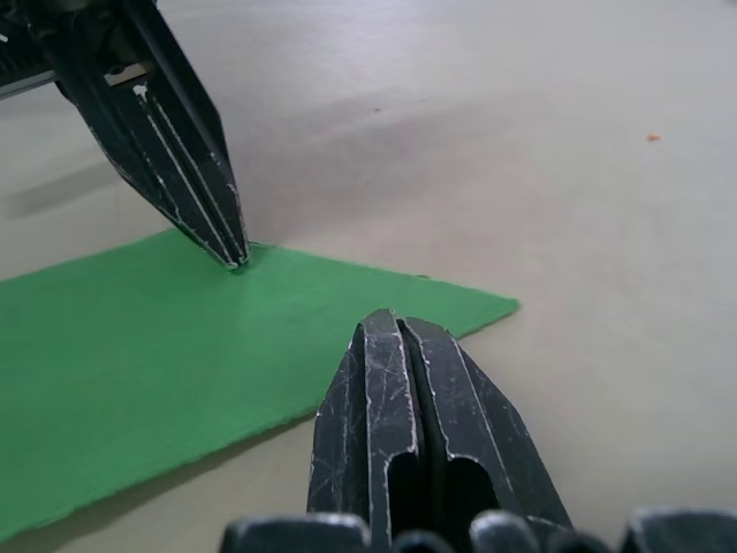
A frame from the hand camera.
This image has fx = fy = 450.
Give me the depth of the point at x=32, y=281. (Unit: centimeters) about 12.3 cm
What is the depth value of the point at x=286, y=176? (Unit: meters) about 0.150 m
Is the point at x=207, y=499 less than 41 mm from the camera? no
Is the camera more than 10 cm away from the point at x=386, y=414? no
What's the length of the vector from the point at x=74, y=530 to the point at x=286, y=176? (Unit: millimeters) about 108 mm
